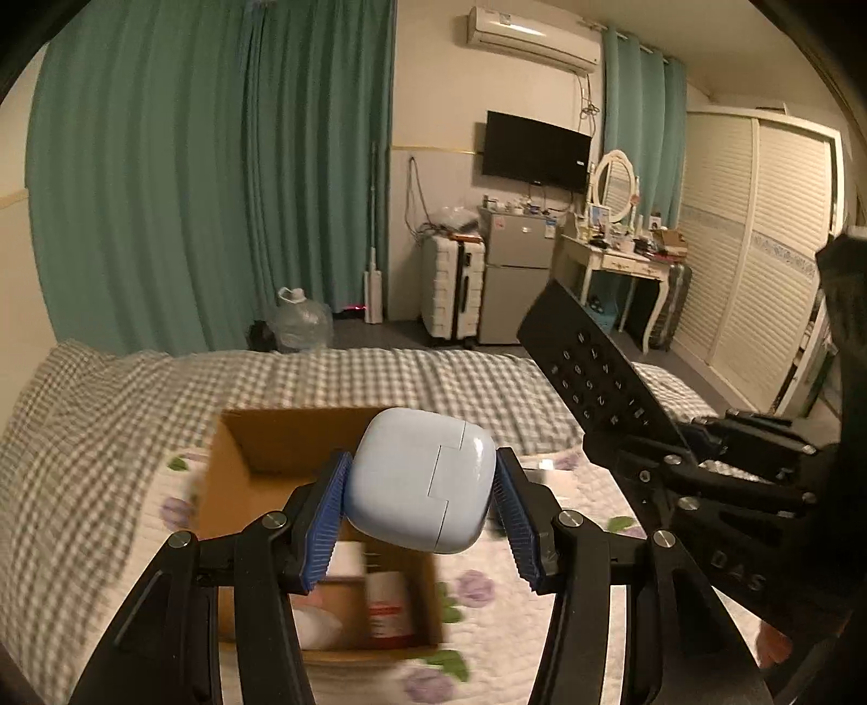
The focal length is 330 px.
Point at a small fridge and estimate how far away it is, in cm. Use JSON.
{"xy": [515, 271], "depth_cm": 174.9}
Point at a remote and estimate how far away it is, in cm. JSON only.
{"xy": [596, 369], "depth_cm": 14.1}
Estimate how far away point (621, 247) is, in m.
1.71
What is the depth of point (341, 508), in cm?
9.8
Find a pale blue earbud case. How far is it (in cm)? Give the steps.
Position in the image: (420, 480)
Edge pixels: (350, 465), (491, 496)
Apparent span = √((491 − 350)² + (496 − 465)²) = 144 px
Real span ≈ 4.7 cm
Depth = focal length × real span ÷ apparent span = 330 × 4.7 ÷ 144 = 10.8 cm
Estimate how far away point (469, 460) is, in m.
0.10
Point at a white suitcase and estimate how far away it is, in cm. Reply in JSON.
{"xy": [453, 288], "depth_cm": 173.9}
